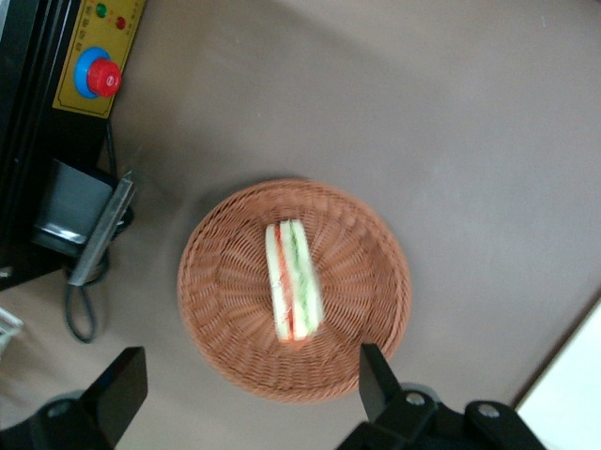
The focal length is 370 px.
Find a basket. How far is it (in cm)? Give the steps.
Position in the image: (224, 320)
Opposite edges: (209, 362), (378, 216)
Apparent size = sqrt((378 - 209)^2 + (362 - 216)^2) = 223 px
Real size ≈ 29.2 cm
Distance = focal length * real size / apparent size = 370 * 29.2 / 223 = 48.4 cm
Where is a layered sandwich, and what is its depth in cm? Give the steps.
Position in the image: (292, 280)
Opposite edges: (269, 283), (317, 277)
Apparent size = sqrt((317 - 269)^2 + (283 - 277)^2) = 48 px
Real size ≈ 5.6 cm
Distance = focal length * real size / apparent size = 370 * 5.6 / 48 = 43.2 cm
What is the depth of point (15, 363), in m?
0.57
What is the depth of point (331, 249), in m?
0.48
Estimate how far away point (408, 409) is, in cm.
10.0
